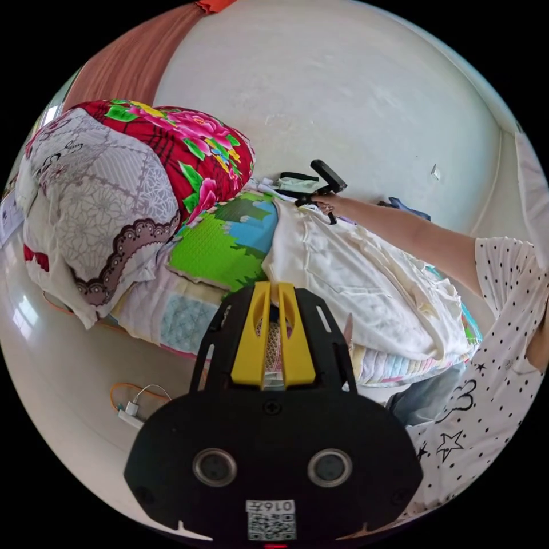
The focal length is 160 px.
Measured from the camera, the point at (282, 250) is 33.8 cm away.
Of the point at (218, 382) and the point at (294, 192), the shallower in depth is the point at (218, 382).
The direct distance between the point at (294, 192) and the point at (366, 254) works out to 49.3 cm.
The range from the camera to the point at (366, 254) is 48.0 cm.
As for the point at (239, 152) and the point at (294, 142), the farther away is the point at (294, 142).
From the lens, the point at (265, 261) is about 30.5 cm away.
